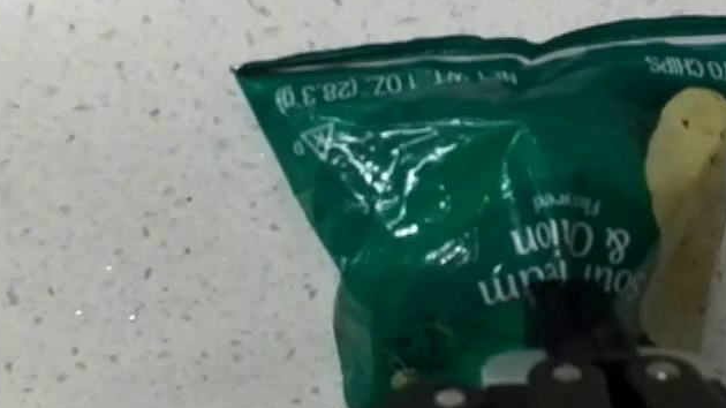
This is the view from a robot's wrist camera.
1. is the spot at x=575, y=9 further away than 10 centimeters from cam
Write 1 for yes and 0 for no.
1
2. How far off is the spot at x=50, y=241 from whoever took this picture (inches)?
About 9.1 inches.
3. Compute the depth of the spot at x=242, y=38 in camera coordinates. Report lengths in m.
The camera is 0.222 meters from the spot at x=242, y=38.
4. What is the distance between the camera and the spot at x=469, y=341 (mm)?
Depth: 160 millimeters.
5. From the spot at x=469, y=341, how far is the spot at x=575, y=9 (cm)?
Straight line: 10.2 centimeters.
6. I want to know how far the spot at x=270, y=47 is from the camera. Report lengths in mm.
It's about 222 millimeters away.
